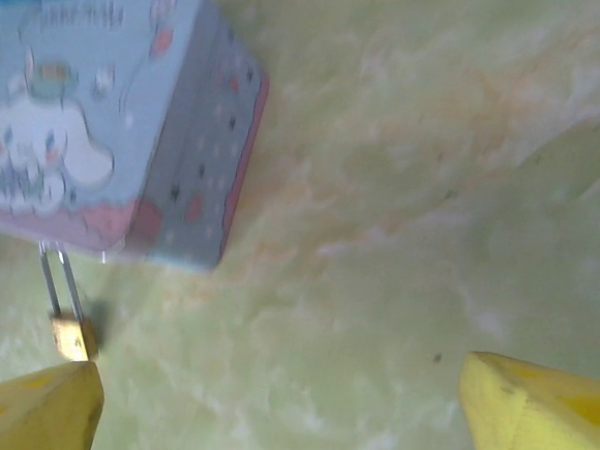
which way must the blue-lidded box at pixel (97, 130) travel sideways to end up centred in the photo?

right

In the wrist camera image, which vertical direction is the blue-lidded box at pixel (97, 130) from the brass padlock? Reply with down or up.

up

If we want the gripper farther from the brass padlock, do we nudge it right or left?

right

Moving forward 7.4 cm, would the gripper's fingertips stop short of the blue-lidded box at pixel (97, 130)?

yes

